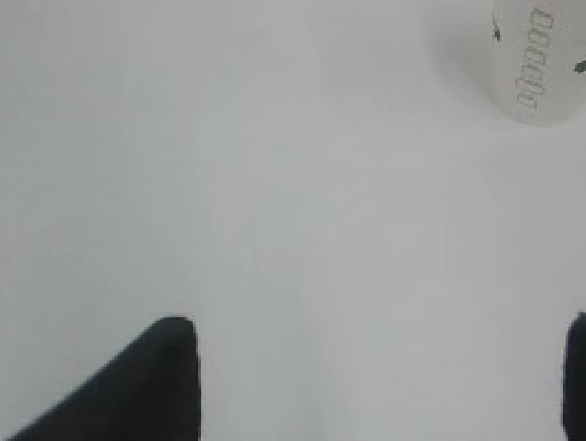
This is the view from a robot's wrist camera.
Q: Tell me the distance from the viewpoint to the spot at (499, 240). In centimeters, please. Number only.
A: 41.1
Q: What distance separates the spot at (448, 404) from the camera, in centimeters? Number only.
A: 36.2
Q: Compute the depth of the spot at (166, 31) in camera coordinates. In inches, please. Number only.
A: 21.0
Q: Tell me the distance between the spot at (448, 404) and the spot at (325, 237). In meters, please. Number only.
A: 0.114
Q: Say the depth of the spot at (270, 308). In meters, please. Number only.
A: 0.402
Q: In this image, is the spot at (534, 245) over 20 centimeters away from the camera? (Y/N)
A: Y
